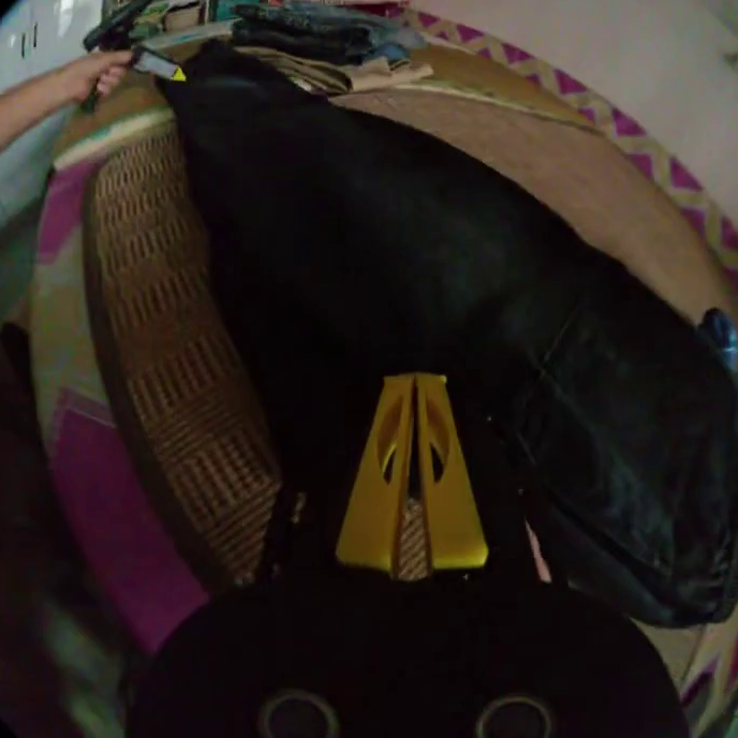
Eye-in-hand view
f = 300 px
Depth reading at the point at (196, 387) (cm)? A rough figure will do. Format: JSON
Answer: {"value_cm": 22}
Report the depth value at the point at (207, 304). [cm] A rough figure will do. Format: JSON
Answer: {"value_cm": 25}
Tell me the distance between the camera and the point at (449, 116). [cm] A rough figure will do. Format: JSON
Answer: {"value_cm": 54}
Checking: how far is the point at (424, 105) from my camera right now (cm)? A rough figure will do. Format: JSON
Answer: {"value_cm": 54}
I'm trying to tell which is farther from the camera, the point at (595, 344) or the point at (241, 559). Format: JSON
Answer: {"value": "point at (595, 344)"}
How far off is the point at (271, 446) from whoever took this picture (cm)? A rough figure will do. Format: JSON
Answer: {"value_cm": 22}
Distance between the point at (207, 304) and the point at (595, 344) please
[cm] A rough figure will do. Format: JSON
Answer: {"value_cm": 39}
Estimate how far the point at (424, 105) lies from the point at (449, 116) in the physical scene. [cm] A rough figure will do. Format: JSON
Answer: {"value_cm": 6}
